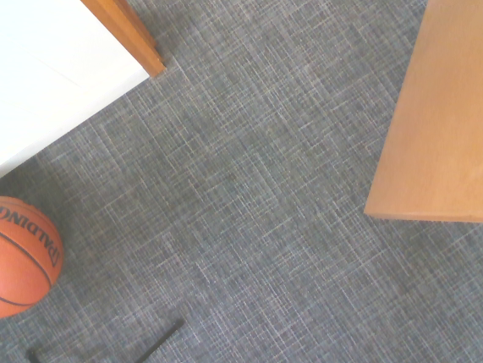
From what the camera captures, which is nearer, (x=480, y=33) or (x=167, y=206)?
(x=480, y=33)

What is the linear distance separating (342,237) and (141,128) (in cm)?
49.0

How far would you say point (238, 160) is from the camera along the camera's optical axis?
1096 mm

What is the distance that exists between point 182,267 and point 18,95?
46.5cm

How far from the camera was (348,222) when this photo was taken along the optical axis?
1.075m

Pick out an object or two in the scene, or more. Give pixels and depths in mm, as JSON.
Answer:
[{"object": "door", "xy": [453, 122], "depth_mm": 620}]

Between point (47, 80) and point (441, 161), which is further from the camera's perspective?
point (47, 80)

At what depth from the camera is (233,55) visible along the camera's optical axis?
110.6 cm

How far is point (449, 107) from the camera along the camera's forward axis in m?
0.660

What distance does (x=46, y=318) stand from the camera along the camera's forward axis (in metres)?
1.110

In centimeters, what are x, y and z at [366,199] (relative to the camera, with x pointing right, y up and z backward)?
(26.3, -3.7, -107.6)

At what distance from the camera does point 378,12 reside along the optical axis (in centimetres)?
109.1

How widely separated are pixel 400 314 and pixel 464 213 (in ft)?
2.035

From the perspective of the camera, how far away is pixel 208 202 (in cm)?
109.6

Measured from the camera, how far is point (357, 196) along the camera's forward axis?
1076mm

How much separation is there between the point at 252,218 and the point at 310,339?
0.904 ft

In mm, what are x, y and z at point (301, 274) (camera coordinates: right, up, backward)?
(126, -195, -1077)
